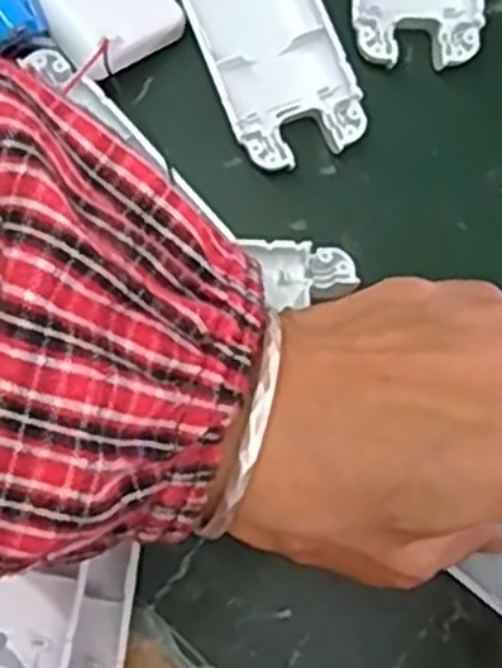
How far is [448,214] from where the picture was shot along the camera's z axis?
1.058ft

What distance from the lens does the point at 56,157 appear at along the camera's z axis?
19.5 centimetres

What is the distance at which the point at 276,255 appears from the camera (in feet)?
1.001

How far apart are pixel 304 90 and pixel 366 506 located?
0.159m

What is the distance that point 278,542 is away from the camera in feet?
0.726

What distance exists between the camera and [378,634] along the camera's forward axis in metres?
0.305

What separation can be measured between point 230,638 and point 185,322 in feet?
0.451

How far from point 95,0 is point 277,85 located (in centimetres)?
6.9

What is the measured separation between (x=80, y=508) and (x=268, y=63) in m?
0.190

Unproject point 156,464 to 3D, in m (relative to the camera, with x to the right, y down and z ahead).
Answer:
(-0.021, 0.028, 0.201)

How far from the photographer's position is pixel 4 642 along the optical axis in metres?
0.278

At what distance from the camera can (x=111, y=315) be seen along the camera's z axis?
19.3 centimetres

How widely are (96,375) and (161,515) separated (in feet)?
0.150

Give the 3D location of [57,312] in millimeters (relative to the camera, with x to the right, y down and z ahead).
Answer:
(-39, -4, 180)

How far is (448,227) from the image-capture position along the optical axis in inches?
12.69

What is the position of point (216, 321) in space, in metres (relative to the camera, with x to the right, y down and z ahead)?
(-0.008, -0.003, 0.208)

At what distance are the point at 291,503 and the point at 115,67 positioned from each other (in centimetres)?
16.2

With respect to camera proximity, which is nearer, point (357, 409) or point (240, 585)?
point (357, 409)

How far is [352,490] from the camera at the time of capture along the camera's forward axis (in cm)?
21.6
